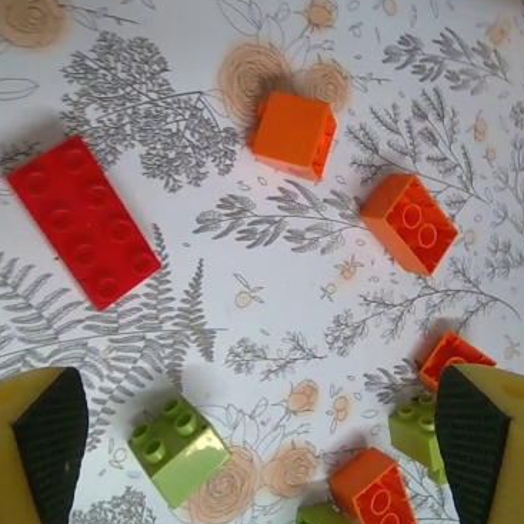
Question: After spinning the image a full circle, would the flat red brick near (84, 219) lie left or right of centre?
Answer: left

Question: To slip past the flat red brick near (84, 219) without contact, should the gripper travel along the right or left part of the frame?
Answer: right

